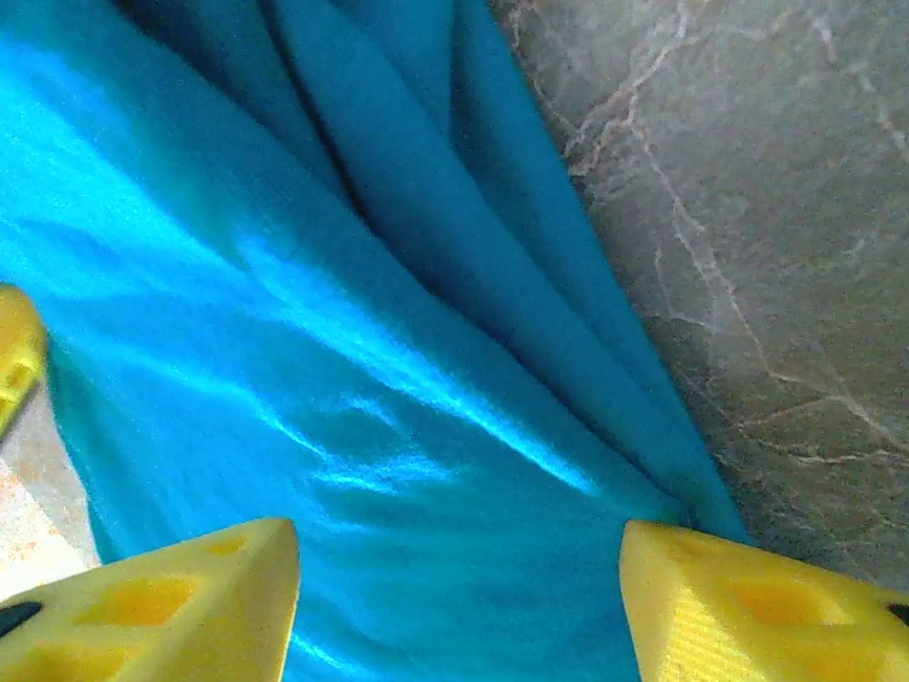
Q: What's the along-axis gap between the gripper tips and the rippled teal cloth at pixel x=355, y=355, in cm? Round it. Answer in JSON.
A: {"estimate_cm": 2}
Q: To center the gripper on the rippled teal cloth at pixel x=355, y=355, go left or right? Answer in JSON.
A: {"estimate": "left"}
